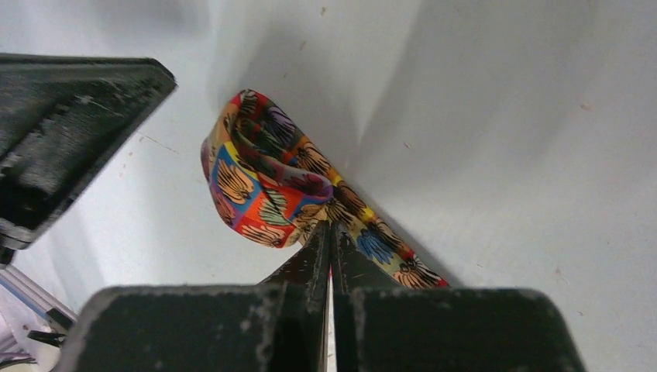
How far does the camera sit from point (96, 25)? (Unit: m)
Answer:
0.179 m.
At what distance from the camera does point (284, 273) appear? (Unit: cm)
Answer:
8.7 cm.
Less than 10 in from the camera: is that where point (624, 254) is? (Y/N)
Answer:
Y.
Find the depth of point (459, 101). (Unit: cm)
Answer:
11.4 cm.
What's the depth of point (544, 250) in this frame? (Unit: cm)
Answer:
12.1 cm.
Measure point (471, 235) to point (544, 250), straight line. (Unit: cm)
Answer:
2.5 cm.
